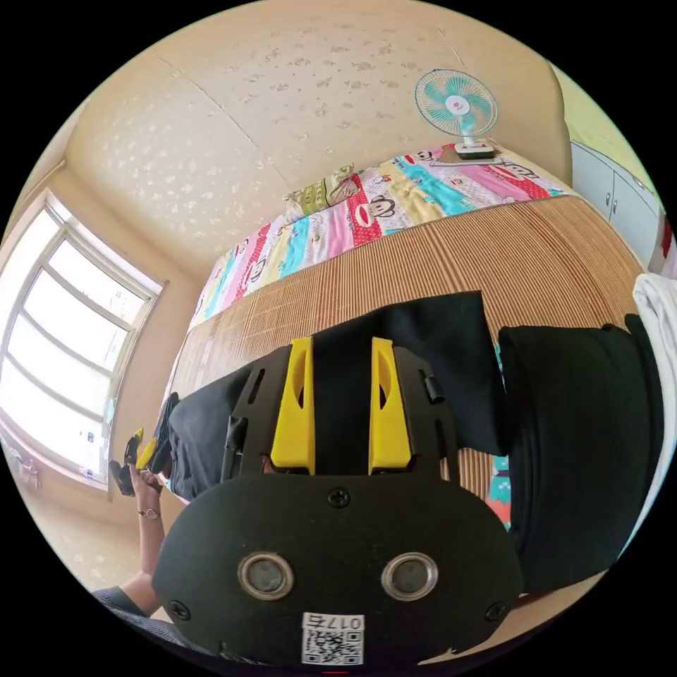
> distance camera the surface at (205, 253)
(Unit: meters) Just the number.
1.327
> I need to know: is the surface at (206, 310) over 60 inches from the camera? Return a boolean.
false
